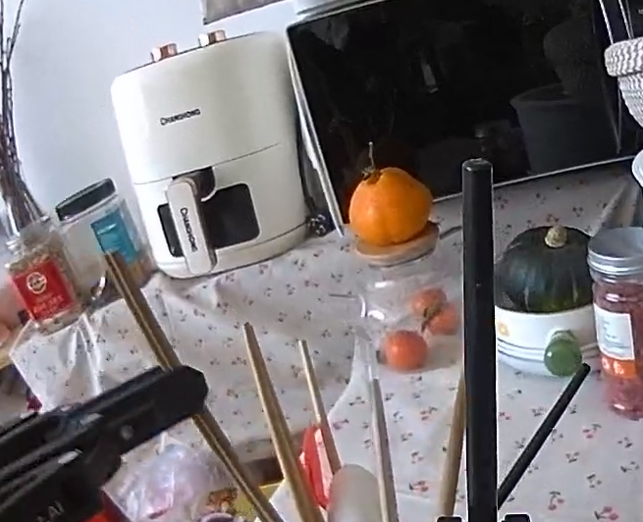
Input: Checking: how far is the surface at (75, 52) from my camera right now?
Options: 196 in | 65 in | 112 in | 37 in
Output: 37 in
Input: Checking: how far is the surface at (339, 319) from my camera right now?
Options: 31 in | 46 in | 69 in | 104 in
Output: 31 in
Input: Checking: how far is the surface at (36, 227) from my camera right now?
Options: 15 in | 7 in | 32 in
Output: 32 in
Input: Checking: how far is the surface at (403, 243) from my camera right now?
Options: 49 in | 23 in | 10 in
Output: 23 in
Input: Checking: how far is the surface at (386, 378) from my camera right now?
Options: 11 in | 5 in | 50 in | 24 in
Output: 24 in
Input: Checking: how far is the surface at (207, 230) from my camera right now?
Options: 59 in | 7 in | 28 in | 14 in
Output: 28 in
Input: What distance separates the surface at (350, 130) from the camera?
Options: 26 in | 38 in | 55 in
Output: 26 in
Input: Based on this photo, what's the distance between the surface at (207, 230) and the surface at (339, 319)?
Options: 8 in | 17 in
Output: 8 in
